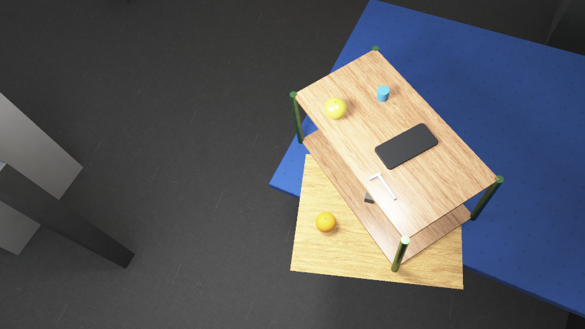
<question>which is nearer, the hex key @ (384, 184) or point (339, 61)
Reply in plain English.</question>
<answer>The hex key @ (384, 184) is closer to the camera.</answer>
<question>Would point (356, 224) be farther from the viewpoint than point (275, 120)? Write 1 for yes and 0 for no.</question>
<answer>0</answer>
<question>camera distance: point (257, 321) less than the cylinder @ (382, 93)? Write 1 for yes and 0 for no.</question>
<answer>0</answer>
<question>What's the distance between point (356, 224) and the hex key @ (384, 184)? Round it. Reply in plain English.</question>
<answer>Close to 0.3 m.</answer>
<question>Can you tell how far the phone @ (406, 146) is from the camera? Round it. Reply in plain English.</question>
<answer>About 1.2 m from the camera.</answer>
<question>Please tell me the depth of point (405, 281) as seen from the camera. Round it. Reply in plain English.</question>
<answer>Maybe 1.3 m.</answer>
